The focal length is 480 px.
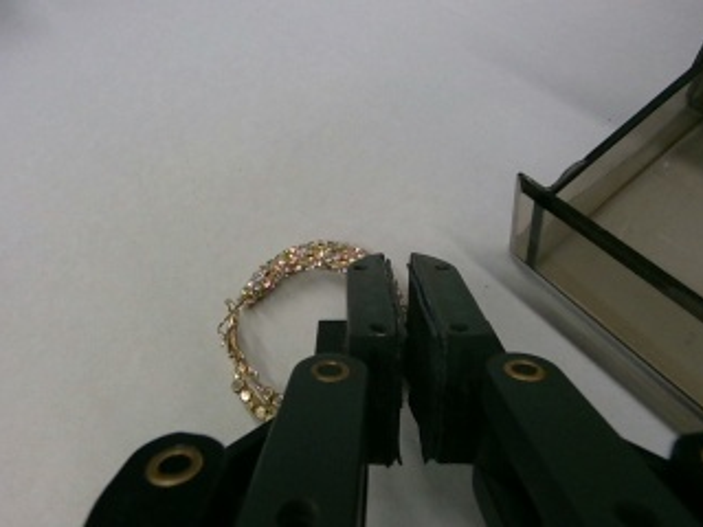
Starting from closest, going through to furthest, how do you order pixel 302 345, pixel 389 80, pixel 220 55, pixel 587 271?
pixel 587 271, pixel 302 345, pixel 389 80, pixel 220 55

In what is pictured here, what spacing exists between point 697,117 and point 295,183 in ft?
0.358

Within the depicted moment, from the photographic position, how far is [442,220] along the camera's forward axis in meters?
0.127

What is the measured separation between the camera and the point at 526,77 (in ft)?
0.480

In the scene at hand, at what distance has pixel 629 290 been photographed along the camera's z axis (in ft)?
0.285

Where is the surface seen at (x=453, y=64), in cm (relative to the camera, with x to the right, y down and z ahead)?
(3.4, -6.5, 15.6)

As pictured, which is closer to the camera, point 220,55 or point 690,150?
point 690,150

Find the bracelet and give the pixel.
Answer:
(286, 273)

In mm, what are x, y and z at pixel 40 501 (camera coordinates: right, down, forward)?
(-72, 55, 111)

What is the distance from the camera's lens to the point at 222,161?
0.155m

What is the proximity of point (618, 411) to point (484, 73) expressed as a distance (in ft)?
0.350

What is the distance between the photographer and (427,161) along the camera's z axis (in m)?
0.138

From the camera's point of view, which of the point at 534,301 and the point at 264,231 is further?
the point at 264,231

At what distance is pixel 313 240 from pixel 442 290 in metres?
0.055

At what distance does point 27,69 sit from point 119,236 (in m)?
0.123

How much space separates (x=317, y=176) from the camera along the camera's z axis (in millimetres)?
143

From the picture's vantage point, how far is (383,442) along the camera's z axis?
0.248 ft

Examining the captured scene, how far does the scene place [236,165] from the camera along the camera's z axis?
153mm
